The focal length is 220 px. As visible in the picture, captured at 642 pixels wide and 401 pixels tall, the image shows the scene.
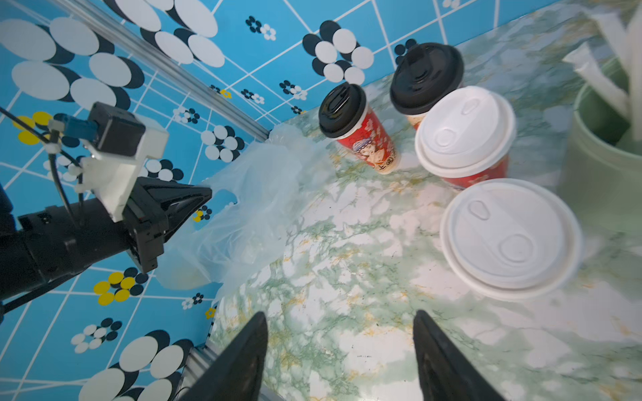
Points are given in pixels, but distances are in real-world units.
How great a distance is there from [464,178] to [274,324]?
1.522 feet

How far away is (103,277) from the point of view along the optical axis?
1.784ft

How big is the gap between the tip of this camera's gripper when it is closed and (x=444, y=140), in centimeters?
19.5

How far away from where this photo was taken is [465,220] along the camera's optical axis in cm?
18.4

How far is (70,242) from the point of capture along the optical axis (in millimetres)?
202

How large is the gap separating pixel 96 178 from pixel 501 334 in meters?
0.463

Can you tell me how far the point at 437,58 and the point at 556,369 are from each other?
0.343m

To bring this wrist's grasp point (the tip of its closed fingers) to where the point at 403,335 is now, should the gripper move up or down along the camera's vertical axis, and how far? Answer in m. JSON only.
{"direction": "down", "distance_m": 0.144}

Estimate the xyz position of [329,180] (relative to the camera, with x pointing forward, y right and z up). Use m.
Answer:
(0.548, -0.010, 0.037)

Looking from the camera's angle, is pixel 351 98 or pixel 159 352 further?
pixel 159 352

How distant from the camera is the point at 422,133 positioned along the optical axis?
0.238 metres

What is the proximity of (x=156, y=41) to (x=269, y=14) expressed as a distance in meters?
0.363

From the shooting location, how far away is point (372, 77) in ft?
1.921

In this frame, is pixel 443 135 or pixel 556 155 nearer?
pixel 443 135

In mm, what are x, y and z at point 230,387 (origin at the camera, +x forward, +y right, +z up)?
(64, -29, -51)

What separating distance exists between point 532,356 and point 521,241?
0.632 feet

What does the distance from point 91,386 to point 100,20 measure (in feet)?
2.694

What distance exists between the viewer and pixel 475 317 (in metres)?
0.295

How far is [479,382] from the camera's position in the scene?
0.062m

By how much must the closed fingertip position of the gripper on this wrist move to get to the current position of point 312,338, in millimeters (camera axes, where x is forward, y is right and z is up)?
(327, -40, -199)

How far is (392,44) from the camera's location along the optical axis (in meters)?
0.502

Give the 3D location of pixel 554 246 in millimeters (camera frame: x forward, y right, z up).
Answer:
(147, 145, -31)

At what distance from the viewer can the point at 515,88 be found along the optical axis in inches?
14.39

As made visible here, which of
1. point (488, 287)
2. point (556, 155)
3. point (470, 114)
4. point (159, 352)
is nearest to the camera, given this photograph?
point (488, 287)

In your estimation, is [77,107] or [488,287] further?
[77,107]

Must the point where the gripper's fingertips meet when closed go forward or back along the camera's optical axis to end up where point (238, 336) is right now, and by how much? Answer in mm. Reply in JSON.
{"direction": "back", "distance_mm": 20}

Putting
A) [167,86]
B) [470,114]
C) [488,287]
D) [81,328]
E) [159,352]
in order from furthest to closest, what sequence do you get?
[167,86], [159,352], [81,328], [470,114], [488,287]
